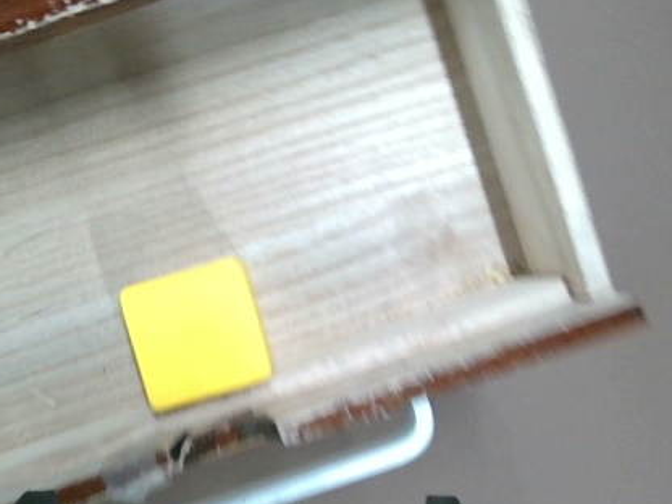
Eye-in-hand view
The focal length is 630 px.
Identify the one closer to the camera: the drawer at (333, 115) or the yellow block at (193, 320). Use a full sentence. Looking at the drawer at (333, 115) and the yellow block at (193, 320), what sits nearer the lens is the yellow block.
I'd like to know the width of the yellow block at (193, 320). Measure in centimeters. Tell me briefly. Edge to edge, the yellow block at (193, 320) spans 5.0 centimetres.
